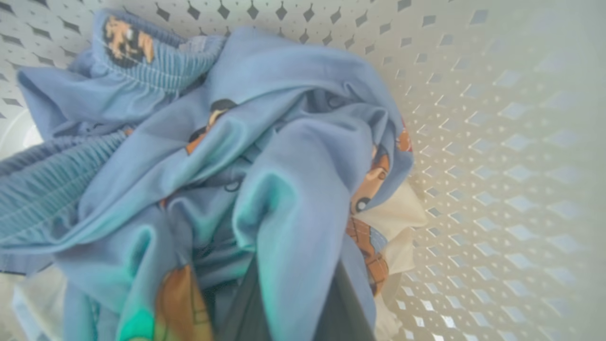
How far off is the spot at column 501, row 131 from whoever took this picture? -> About 14.3 centimetres from the camera.
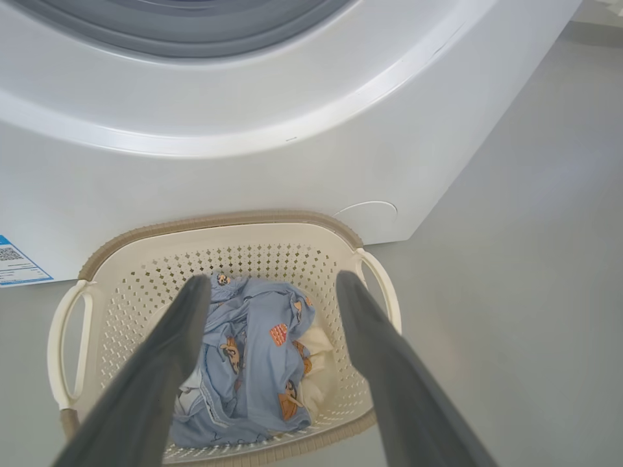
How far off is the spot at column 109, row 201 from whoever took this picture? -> About 27.7 centimetres from the camera.
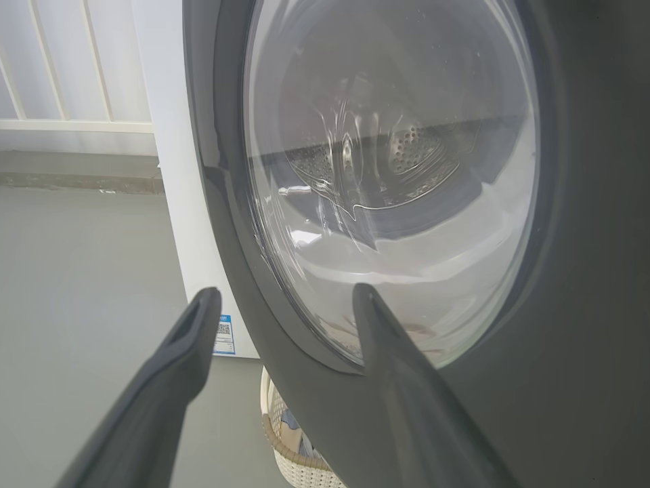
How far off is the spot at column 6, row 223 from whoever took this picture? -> About 92.5 centimetres from the camera.
